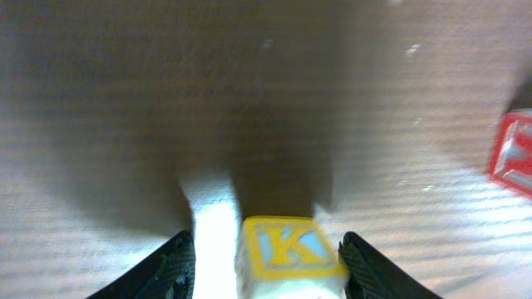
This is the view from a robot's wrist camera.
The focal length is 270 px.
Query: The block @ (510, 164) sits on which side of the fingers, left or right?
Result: right
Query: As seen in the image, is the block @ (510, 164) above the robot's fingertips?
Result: yes
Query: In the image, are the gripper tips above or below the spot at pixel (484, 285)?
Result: above
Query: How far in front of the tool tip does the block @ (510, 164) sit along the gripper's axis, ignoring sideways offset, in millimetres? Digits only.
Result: 23
